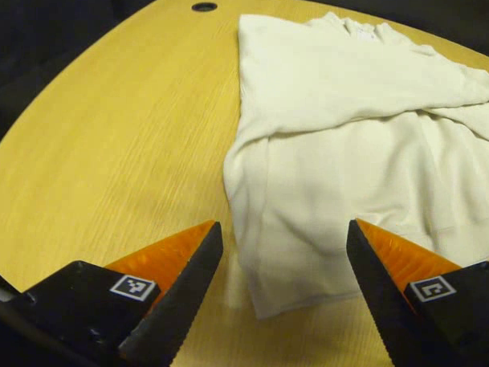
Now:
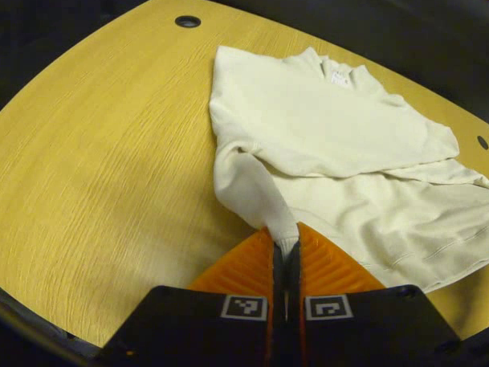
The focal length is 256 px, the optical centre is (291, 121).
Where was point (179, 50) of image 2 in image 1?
[200, 31]
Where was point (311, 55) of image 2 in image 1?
[332, 18]
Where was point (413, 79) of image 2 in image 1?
[437, 36]
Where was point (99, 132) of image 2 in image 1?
[128, 108]
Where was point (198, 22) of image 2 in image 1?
[215, 6]
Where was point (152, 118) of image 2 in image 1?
[184, 86]
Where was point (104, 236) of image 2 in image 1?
[138, 210]
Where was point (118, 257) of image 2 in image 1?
[155, 233]
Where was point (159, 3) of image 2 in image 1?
out of view
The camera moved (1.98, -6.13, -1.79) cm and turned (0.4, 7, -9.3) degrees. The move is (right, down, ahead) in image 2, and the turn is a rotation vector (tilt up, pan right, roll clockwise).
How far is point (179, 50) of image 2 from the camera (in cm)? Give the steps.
Same point in image 1: (200, 31)
Lens distortion: too large to triangulate
Depth by eye ≈ 38.3 cm
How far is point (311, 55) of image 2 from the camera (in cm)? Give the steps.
Same point in image 1: (332, 18)
Lens distortion: too large to triangulate
Depth by eye ≈ 46.6 cm
